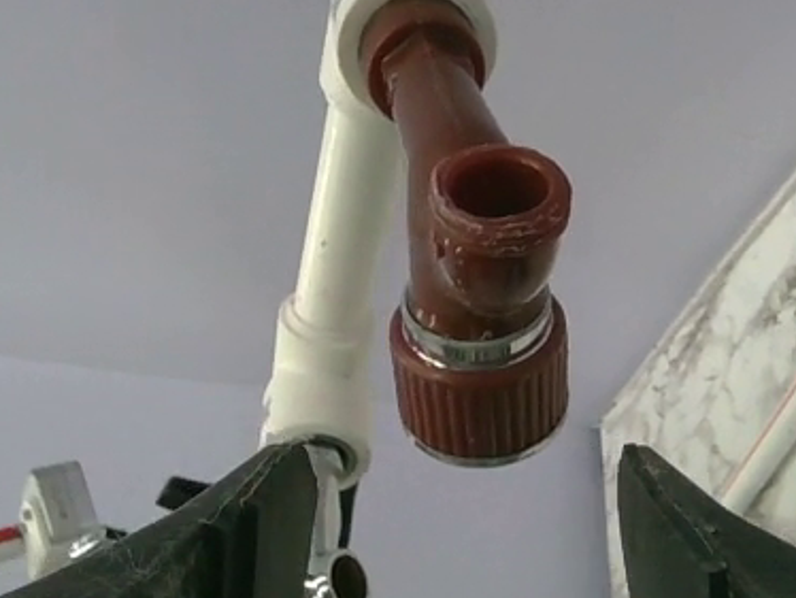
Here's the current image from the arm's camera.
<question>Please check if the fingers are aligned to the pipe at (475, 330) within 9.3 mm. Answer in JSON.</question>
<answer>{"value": false}</answer>
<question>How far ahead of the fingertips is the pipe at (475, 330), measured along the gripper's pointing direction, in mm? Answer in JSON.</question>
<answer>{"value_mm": 13}</answer>
